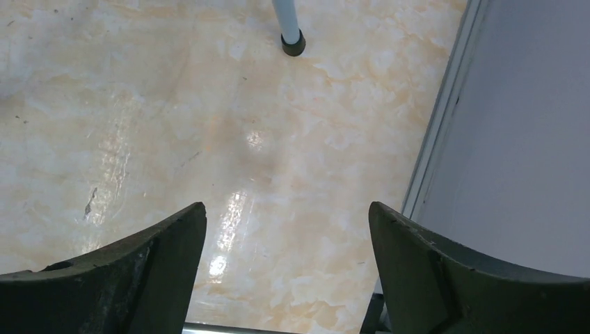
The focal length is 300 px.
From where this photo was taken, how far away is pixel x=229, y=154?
about 26 cm
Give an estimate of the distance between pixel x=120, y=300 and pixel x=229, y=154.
about 19 cm
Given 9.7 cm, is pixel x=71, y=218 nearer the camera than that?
no
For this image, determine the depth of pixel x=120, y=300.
about 7 cm
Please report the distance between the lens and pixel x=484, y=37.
about 33 cm
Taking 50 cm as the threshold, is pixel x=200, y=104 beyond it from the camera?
no
